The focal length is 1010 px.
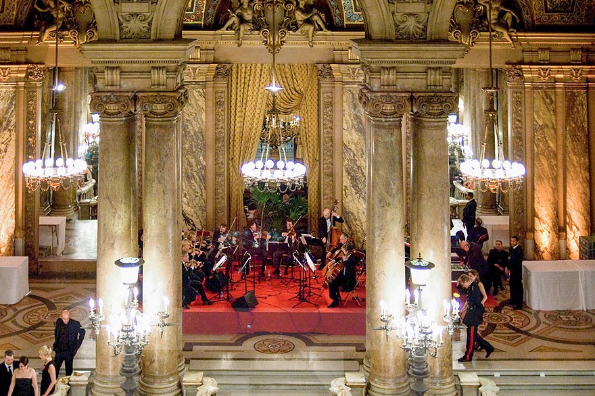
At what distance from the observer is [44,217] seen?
22576mm

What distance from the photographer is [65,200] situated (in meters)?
25.0

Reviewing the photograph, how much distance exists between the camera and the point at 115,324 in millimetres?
13111

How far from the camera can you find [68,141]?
2452cm

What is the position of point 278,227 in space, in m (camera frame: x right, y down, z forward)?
(-0.37, 0.58, 19.93)

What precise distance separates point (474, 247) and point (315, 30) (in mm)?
5423

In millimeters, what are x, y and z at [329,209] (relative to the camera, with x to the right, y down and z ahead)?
(657, 230, 20698)

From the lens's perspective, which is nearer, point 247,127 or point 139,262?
point 139,262

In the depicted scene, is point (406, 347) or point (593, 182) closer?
point (406, 347)

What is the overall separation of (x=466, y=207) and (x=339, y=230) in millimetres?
3087

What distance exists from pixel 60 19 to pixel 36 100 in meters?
1.90

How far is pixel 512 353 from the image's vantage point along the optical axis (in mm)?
15419

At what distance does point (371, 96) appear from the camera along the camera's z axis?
13190 millimetres

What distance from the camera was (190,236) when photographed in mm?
18783

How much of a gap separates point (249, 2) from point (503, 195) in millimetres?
8455

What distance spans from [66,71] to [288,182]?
21.5 feet

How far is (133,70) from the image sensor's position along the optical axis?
13.0 m

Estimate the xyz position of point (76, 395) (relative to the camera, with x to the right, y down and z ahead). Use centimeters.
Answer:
(-293, 262, 1321)

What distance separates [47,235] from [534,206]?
10119 mm

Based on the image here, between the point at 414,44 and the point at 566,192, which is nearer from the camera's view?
the point at 414,44

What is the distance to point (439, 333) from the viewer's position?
43.3 feet
